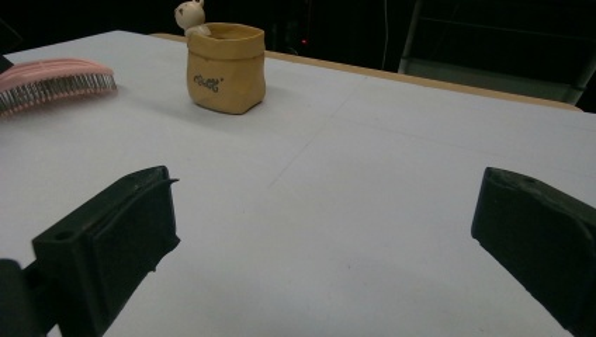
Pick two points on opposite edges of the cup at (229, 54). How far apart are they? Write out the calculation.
Real size ≈ 8.0 cm
Opposite edges: (187, 62), (264, 49)
Size in pixels = √((264 − 187)² + (62 − 49)²) = 78 px
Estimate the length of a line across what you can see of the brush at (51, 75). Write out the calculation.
Real size ≈ 4.2 cm
Opposite edges: (48, 60), (57, 98)
Size in pixels = √((57 − 48)² + (98 − 60)²) = 39 px
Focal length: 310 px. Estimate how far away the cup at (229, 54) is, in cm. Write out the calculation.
Depth = focal length × real size ÷ size in pixels = 310 × 8.0 ÷ 78 = 31.8 cm
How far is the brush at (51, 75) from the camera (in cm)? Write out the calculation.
Depth = focal length × real size ÷ size in pixels = 310 × 4.2 ÷ 39 = 33.4 cm
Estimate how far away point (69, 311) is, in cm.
5.8
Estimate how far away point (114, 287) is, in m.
0.064
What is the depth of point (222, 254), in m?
0.178
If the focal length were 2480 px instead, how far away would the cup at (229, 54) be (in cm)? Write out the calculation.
Depth = focal length × real size ÷ size in pixels = 2480 × 8.0 ÷ 78 = 254.4 cm
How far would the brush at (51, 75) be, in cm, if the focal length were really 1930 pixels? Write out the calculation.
Depth = focal length × real size ÷ size in pixels = 1930 × 4.2 ÷ 39 = 207.8 cm
